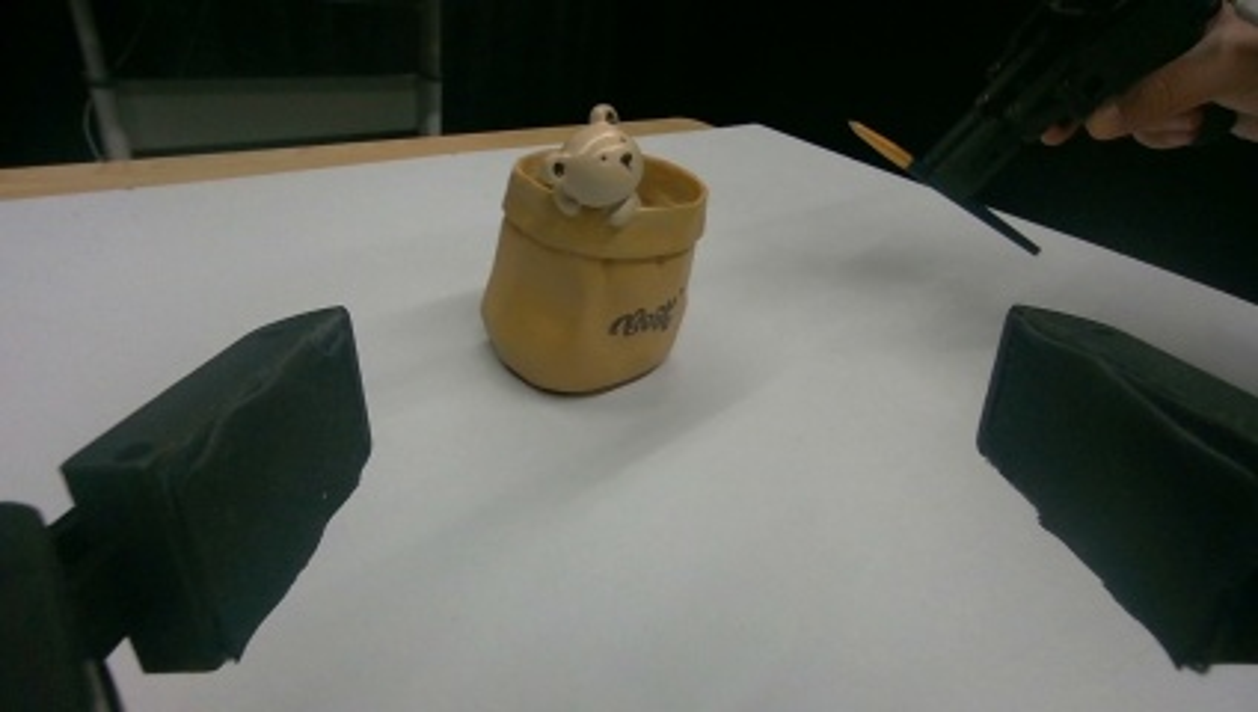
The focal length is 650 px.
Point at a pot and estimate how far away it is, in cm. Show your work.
Location: (591, 280)
Edge pixels: (562, 391), (623, 131)
Size in pixels = √((623 − 562)² + (391 − 131)²) = 267 px
Actual size ≈ 10.0 cm
Depth = focal length × actual size ÷ size in pixels = 650 × 10.0 ÷ 267 = 24.3 cm
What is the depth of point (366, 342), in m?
0.268
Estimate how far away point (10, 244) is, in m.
0.281
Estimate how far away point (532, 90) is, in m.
2.552
